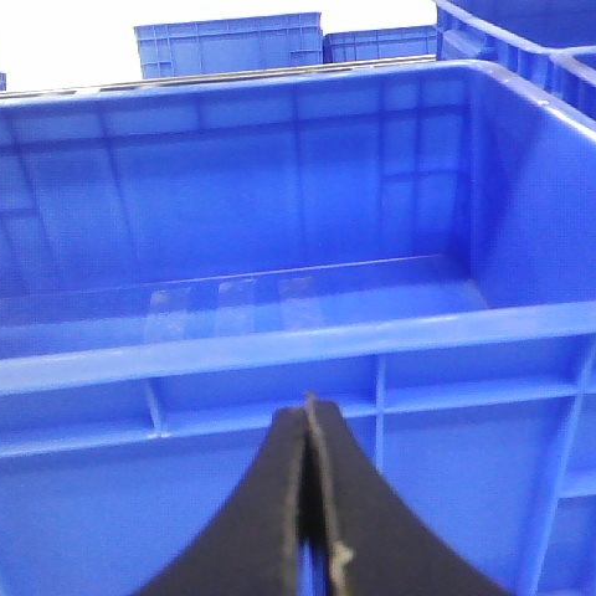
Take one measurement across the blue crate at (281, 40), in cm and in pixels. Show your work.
Physical size ≈ 41.4 cm
Edges: (139, 52), (320, 38)
Size in the image = √((320 − 139)² + (52 − 38)²) = 182 px
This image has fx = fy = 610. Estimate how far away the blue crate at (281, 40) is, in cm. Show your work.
Depth = focal length × physical size ÷ size in the image = 610 × 41.4 ÷ 182 = 138.8 cm
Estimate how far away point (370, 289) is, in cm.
48.8
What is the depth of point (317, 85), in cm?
43.8
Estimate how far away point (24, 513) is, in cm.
20.5
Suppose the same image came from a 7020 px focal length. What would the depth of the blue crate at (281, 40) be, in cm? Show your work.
Depth = focal length × physical size ÷ size in the image = 7020 × 41.4 ÷ 182 = 1596.9 cm
